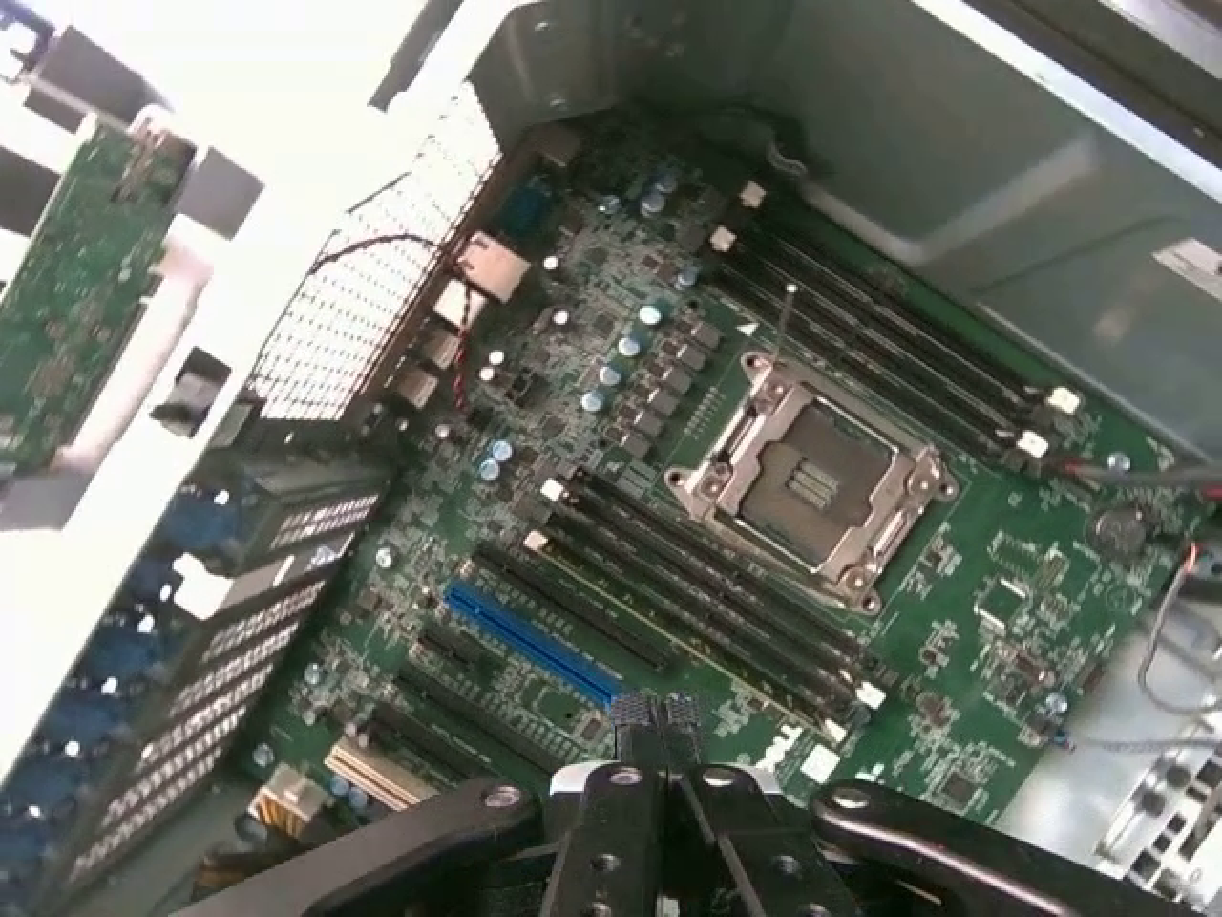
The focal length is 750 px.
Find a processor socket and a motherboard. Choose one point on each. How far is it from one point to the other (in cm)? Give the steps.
Processor socket: pixel (816, 486), depth ≈ 30.4 cm
Motherboard: pixel (722, 463), depth ≈ 30.3 cm
Difference in the image plane ≈ 3.9 cm
Depth difference = 30.4 − 30.3 = 0.1 cm
Distance = √(difference in the image plane² + depth difference²) = √(3.9² + 0.1²) = 3.9 cm
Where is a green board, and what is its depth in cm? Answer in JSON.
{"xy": [69, 306], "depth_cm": 27.1}
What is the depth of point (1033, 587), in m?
0.305
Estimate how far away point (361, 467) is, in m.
0.281
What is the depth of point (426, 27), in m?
0.169
